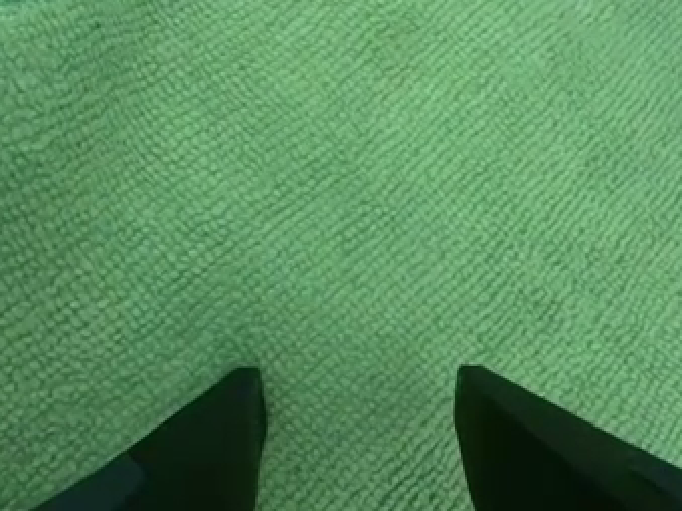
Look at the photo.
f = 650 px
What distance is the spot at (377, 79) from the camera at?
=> 12.9 cm.
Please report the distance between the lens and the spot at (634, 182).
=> 13.8 cm.
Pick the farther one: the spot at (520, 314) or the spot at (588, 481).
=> The spot at (520, 314).
